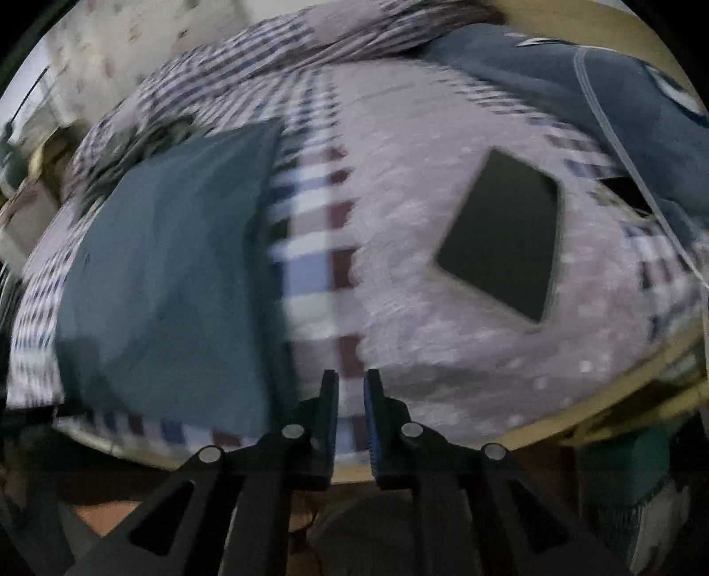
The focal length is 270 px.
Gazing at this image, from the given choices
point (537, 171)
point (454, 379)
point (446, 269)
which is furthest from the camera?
point (537, 171)

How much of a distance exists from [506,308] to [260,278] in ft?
0.47

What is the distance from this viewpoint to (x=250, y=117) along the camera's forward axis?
394 millimetres

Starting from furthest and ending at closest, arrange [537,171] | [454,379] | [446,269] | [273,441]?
[537,171]
[446,269]
[454,379]
[273,441]

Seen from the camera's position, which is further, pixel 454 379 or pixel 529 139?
pixel 529 139

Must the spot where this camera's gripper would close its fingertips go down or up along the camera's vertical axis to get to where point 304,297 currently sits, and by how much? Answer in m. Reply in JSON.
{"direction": "up", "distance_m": 0.043}

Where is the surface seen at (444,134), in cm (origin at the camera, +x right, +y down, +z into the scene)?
(9.6, -17.6, 22.3)

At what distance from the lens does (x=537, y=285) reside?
0.14 meters

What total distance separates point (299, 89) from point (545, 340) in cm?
64.4

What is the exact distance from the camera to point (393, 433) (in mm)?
78

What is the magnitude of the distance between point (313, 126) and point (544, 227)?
1.054 feet

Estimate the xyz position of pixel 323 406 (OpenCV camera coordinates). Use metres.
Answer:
(-0.009, 0.034, 0.090)

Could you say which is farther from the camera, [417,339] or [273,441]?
[417,339]

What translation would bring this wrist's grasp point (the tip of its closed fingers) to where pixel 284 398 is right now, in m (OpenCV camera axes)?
(-0.037, 0.012, 0.011)

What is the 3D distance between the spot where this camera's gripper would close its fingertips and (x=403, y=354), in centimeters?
2.9

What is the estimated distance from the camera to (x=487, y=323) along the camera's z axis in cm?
13.0

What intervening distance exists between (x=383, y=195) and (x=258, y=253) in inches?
3.77

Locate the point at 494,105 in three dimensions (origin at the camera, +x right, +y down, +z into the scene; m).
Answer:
(0.240, -0.337, 0.311)

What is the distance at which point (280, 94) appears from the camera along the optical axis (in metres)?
0.46

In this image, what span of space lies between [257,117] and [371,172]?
35.4cm

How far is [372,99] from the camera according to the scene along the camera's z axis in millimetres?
357

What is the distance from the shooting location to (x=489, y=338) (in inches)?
4.98

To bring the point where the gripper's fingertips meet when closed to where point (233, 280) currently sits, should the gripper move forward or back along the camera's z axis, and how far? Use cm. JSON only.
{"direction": "forward", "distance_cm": 2.9}

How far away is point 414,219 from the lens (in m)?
0.17

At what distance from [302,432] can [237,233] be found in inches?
5.72

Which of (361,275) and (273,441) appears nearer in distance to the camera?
(273,441)

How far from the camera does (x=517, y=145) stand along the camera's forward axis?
20.6 centimetres
